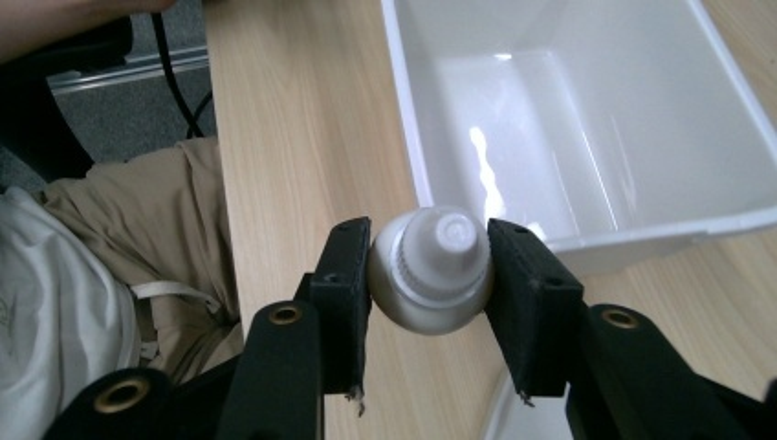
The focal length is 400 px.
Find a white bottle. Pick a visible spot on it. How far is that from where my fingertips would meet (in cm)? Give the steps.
Where the fingertips would meet: pixel (419, 243), depth ≈ 11.2 cm
White bottle: pixel (433, 270), depth ≈ 8.2 cm
Ahead = object depth − fingertip depth = 8.2 − 11.2 = -3.0 cm
Right of the fingertips ≈ 0.0 cm
Down from the fingertips ≈ 0.4 cm
Distance = √(ahead² + right² + down²) = √((-3.0)² + 0.0² + 0.4²) = 3.0 cm
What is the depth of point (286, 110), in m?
0.359
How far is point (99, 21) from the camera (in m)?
0.366
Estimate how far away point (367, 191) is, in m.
0.329
